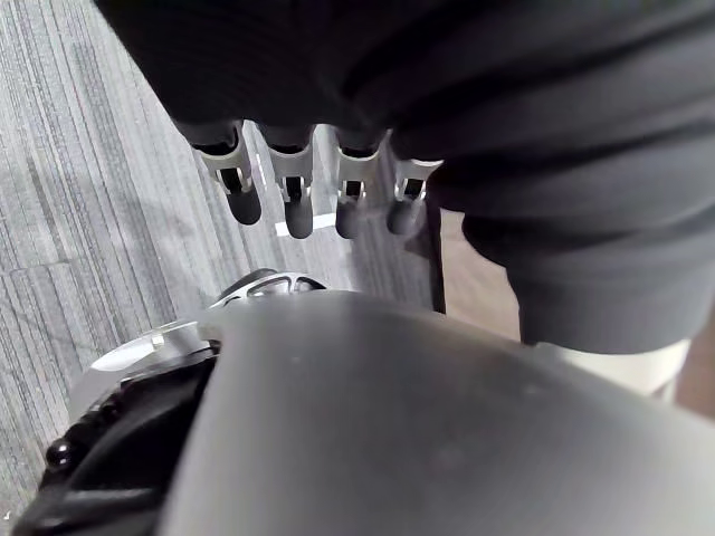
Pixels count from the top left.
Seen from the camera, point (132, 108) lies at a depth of 46.2 cm.
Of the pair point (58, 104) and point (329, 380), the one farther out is point (58, 104).
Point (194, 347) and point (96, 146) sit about 51.3 cm from each other.
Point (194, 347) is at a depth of 9.3 cm.
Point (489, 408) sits 6.9 cm from the camera.
